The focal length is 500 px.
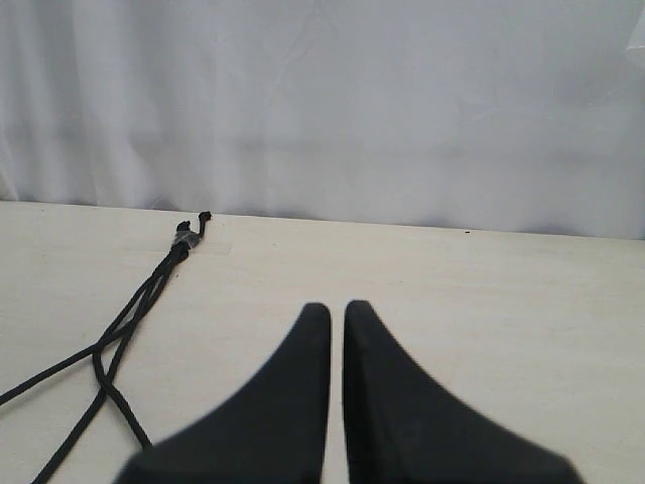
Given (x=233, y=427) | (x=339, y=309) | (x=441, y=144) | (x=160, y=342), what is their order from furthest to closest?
(x=441, y=144)
(x=339, y=309)
(x=160, y=342)
(x=233, y=427)

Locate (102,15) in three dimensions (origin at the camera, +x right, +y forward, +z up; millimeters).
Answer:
(-281, 644, 266)

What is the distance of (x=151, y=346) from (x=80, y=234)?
0.294m

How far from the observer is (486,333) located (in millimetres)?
503

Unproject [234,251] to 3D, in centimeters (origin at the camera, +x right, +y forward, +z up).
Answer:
(-11.5, 65.3, -3.7)

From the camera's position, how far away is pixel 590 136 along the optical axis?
2.141ft

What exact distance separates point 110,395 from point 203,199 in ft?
1.295

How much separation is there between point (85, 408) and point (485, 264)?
1.543 ft

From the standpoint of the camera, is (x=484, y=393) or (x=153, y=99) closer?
(x=484, y=393)

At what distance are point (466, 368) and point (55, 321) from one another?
1.319ft

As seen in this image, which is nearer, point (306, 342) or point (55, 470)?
point (306, 342)

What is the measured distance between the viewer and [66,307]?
0.526m

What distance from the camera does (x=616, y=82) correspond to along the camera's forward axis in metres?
0.617

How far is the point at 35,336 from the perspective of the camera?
1.575 ft

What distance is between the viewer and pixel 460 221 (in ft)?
2.406

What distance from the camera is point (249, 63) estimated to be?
656 mm

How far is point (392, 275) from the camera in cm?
60.4
